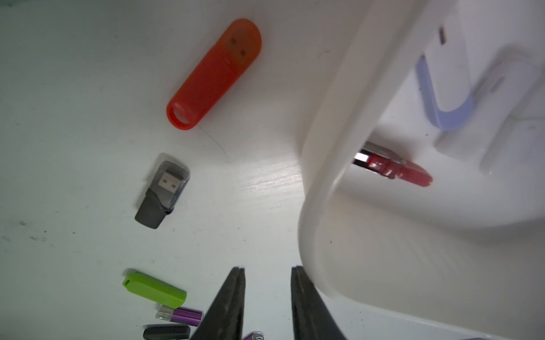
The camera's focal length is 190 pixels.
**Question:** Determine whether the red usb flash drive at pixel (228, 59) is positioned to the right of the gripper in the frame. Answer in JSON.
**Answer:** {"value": false}

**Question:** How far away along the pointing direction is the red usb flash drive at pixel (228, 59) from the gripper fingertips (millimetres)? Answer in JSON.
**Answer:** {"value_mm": 41}

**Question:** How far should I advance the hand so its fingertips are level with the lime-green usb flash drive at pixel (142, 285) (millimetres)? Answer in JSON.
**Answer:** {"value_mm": 49}

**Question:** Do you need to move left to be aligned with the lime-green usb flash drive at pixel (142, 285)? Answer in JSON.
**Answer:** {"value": true}

